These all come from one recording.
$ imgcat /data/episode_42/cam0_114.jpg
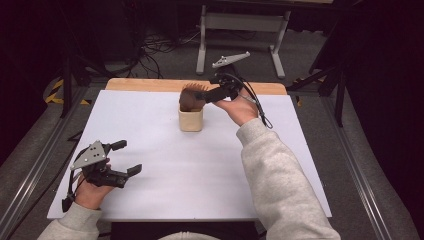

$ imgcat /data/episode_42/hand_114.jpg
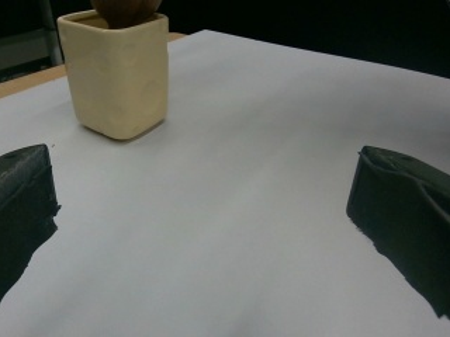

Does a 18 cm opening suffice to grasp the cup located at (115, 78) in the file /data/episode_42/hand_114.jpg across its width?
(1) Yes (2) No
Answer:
1
